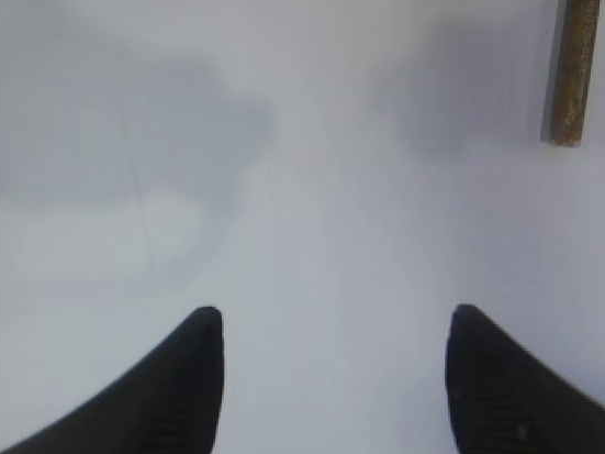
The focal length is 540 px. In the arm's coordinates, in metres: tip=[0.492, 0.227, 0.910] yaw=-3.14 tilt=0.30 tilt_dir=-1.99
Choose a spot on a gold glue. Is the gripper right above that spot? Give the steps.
Gold glue: pixel (577, 44)
Where the gripper would land: (294, 240)
Error right in the picture: about 0.132 m
Error up in the picture: about 0.095 m
Picture right, in the arm's axes = (cos(yaw), sin(yaw)) = (cos(-3.14), sin(-3.14)) = (-1.000, -0.002)
Picture up, in the arm's axes = (-sin(yaw), cos(yaw)) = (0.002, -1.000)
Move = error right * picture right + error up * picture up = 0.132 * (-1.000, -0.002) + 0.095 * (0.002, -1.000) = (-0.132, -0.095) m
Goal = tip + move = (0.492, 0.227) + (-0.132, -0.095) = (0.360, 0.132) m
Distance to move = sqrt((-0.132)^2 + (-0.095)^2) = 0.163 m
Lined up (within 0.02 m)? 0.163 >= 0.02, so no
